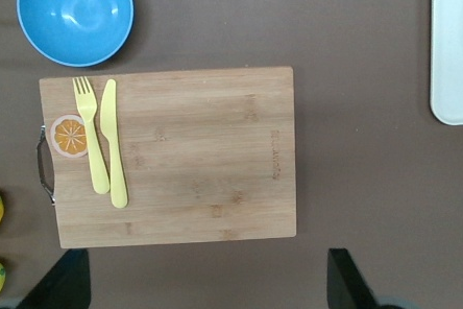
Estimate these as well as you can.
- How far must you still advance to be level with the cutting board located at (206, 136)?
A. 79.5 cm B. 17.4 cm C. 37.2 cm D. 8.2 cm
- C. 37.2 cm
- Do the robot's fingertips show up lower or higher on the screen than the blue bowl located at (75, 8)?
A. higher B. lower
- B. lower
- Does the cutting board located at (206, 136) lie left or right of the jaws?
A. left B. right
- A. left
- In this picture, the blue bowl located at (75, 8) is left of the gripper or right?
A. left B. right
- A. left
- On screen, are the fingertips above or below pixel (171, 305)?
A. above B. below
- A. above
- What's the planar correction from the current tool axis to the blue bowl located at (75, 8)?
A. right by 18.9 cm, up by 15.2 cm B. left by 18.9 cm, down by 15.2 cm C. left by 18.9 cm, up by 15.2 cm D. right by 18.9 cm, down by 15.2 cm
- C. left by 18.9 cm, up by 15.2 cm
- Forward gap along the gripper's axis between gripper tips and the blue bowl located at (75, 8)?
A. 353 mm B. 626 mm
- A. 353 mm
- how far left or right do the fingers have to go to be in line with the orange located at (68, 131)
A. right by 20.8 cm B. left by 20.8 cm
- B. left by 20.8 cm
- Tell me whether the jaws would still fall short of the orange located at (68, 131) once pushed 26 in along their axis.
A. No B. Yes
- A. No
